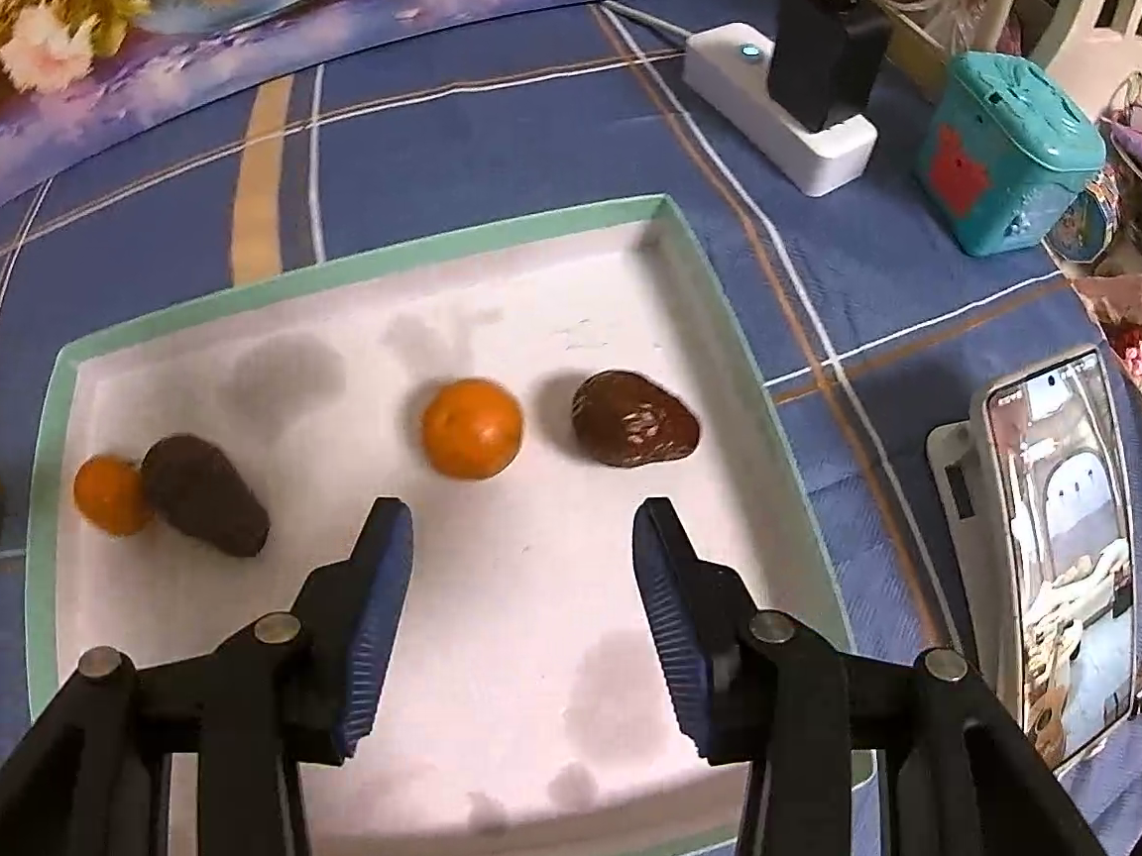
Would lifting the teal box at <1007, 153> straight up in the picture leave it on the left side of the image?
No.
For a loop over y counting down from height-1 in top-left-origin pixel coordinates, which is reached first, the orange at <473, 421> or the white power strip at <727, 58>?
The orange.
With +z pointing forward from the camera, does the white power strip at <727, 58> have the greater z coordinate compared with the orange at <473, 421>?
Yes.
